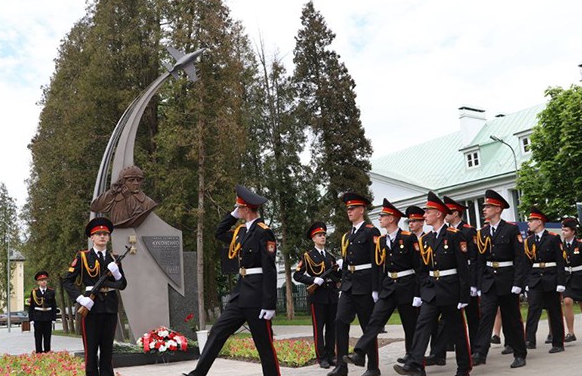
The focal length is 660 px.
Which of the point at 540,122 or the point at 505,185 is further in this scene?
the point at 505,185

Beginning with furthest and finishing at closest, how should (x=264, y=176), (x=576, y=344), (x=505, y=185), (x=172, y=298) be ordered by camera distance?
1. (x=505, y=185)
2. (x=264, y=176)
3. (x=172, y=298)
4. (x=576, y=344)

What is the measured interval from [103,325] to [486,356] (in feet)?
17.8

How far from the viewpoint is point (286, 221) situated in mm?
33599

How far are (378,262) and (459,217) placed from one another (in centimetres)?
237

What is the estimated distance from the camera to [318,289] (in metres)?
10.4

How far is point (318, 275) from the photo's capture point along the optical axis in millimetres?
10383

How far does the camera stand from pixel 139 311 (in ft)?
49.3

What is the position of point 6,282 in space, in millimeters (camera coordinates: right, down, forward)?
(-25667, 8521, 58908)

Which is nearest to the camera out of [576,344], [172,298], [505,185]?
[576,344]

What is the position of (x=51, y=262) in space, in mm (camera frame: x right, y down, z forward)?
(-10901, 3389, 29778)

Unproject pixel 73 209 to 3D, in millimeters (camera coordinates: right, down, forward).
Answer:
(-9088, 898, 27399)

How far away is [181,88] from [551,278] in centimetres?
1799

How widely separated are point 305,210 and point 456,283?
2601cm

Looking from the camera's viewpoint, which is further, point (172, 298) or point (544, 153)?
point (544, 153)

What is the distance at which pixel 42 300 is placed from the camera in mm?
15322

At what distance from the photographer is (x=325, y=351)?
1046cm

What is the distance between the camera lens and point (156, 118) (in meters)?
29.2

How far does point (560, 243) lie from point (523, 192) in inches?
1047

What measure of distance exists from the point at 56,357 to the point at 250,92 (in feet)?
85.6

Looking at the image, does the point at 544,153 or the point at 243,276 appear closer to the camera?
the point at 243,276

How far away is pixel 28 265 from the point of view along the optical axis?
122 feet

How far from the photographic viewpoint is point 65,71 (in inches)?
1288
